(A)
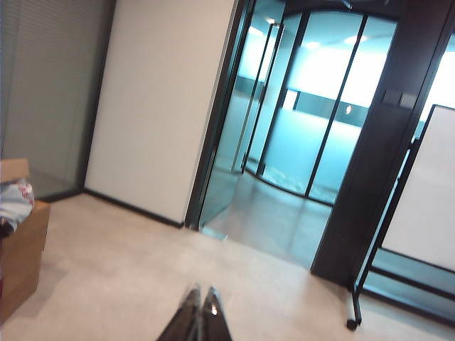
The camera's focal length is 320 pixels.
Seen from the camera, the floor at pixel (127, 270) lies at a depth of 1.90 metres.
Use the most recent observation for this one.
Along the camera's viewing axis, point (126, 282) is 1.79 metres out.
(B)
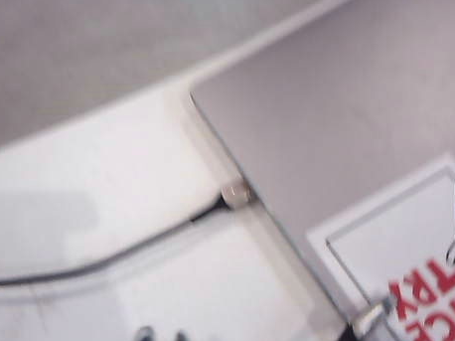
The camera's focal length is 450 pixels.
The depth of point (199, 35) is 1.29 metres.
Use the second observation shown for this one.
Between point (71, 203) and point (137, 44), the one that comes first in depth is point (71, 203).
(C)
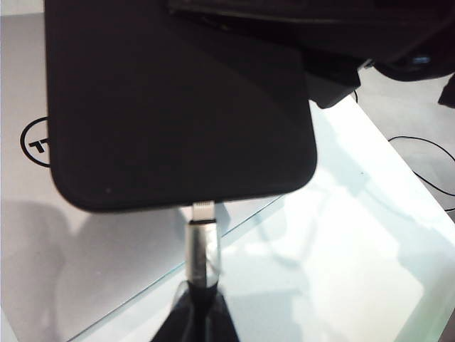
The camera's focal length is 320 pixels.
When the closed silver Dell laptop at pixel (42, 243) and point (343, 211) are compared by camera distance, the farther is point (343, 211).
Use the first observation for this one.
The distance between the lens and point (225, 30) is 2.30 metres.
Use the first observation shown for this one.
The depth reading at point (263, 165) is 4.20 metres.
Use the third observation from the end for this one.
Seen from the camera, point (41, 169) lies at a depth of 2.38 metres.
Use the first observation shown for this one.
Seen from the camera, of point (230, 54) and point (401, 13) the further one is point (230, 54).
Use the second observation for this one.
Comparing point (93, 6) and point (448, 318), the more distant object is point (93, 6).
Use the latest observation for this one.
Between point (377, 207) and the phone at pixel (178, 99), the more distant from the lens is point (377, 207).
